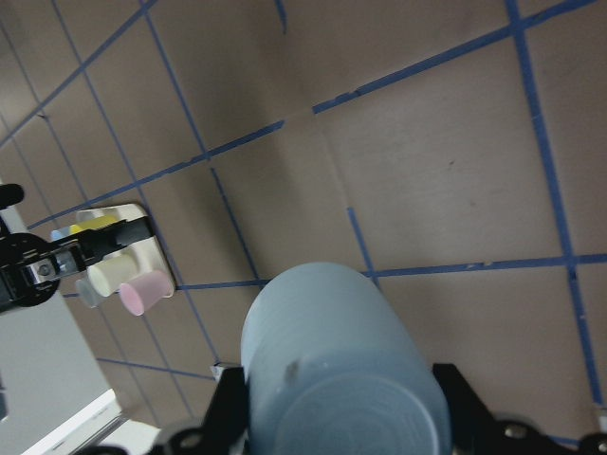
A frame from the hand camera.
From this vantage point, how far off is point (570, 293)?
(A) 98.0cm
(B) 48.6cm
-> B
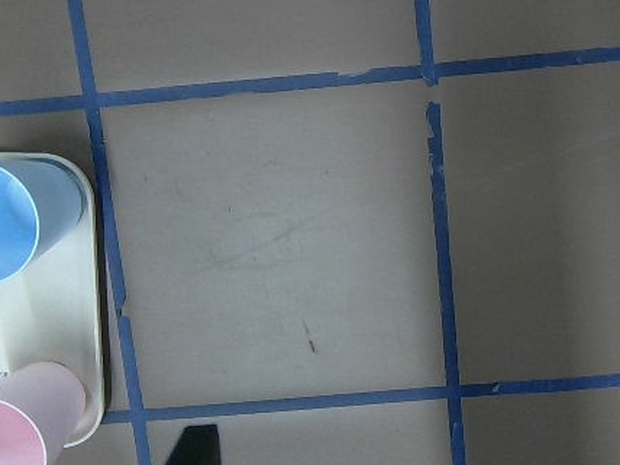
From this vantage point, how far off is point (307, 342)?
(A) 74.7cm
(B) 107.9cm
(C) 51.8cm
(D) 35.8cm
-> C
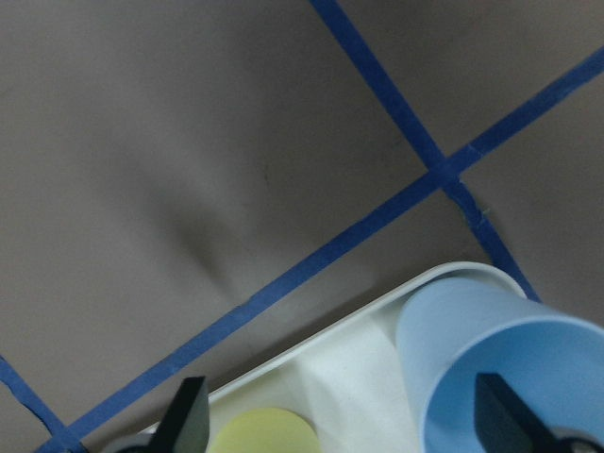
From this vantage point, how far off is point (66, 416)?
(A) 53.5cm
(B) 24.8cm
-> B
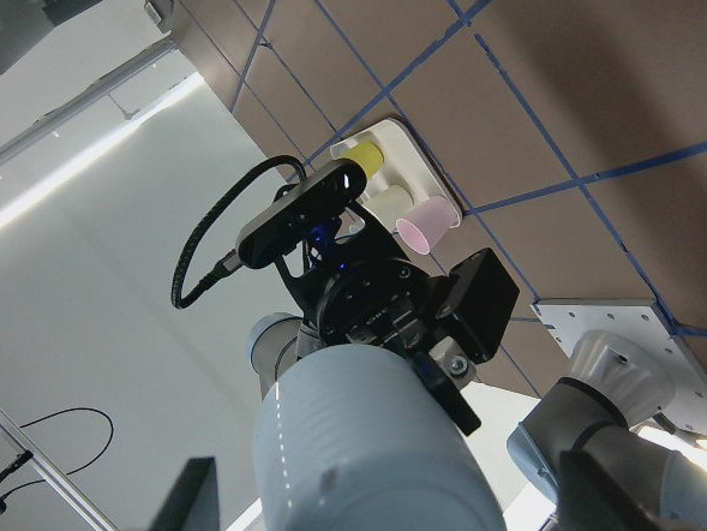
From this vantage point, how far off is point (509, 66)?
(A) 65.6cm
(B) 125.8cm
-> A
